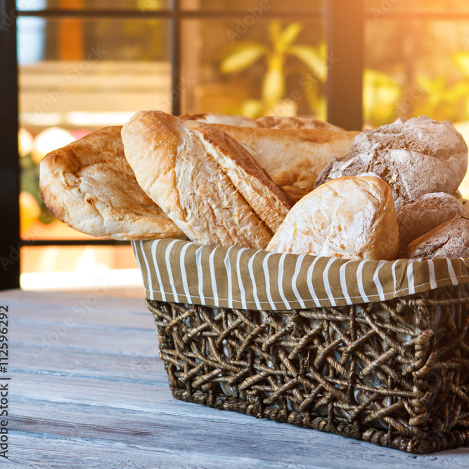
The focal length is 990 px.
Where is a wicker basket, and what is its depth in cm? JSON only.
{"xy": [414, 354], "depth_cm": 64.7}
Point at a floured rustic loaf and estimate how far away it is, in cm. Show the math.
Pixel: (203, 180)
Endpoints: (126, 124), (273, 232)
Apparent size = sqrt((273 - 126)^2 + (232 - 124)^2) = 182 px
True size ≈ 14.6 cm
Depth = focal length * true size / apparent size = 990 * 14.6 / 182 = 79.4 cm
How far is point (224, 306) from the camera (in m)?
0.73
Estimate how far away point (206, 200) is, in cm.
78.2
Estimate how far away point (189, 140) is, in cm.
80.4
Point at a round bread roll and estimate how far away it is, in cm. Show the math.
Pixel: (407, 157)
Endpoints: (320, 174), (467, 154)
Apparent size = sqrt((467 - 320)^2 + (174 - 154)^2) = 148 px
True size ≈ 12.7 cm
Depth = focal length * true size / apparent size = 990 * 12.7 / 148 = 85.0 cm
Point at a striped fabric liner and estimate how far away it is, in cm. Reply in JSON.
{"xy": [339, 275], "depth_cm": 65.6}
